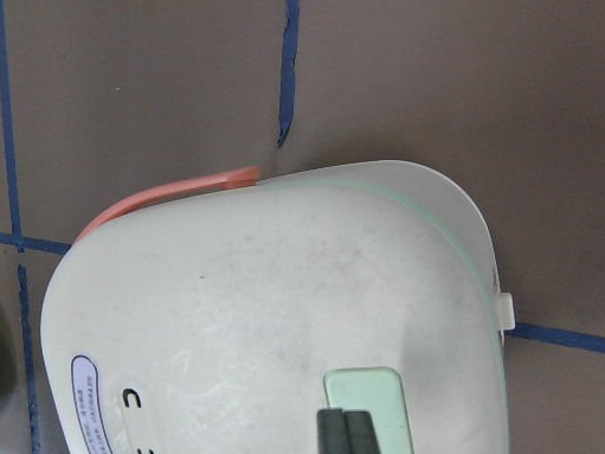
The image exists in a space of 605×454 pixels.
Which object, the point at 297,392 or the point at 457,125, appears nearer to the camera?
the point at 297,392

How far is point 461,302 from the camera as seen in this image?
0.171 metres

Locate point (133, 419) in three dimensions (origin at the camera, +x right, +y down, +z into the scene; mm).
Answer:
(-66, 75, 212)

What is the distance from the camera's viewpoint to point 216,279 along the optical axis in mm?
187

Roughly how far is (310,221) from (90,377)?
0.371ft

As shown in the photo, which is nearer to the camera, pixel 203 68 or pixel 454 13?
pixel 454 13

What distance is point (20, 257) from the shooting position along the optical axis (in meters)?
0.477

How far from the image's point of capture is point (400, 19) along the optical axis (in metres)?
0.326

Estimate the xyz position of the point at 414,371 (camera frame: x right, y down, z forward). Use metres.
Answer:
(0.035, 0.045, 0.171)

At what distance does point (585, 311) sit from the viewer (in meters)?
0.322

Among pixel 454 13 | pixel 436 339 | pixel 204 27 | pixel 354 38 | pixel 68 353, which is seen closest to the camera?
pixel 436 339

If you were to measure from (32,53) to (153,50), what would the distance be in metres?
0.111

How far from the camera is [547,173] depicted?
31.4cm

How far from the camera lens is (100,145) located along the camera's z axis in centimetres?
42.2

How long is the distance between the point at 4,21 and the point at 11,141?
3.64 inches

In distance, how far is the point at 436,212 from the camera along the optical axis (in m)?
0.197

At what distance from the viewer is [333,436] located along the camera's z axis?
139mm

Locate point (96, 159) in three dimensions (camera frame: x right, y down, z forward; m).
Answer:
(-0.159, -0.052, 0.426)

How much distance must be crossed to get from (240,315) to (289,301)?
1.9 cm

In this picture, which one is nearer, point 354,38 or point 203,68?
point 354,38

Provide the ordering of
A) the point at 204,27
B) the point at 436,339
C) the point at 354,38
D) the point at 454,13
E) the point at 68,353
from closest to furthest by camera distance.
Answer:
1. the point at 436,339
2. the point at 68,353
3. the point at 454,13
4. the point at 354,38
5. the point at 204,27

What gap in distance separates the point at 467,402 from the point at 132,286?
12.3 centimetres

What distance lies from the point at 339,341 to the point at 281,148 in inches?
8.48
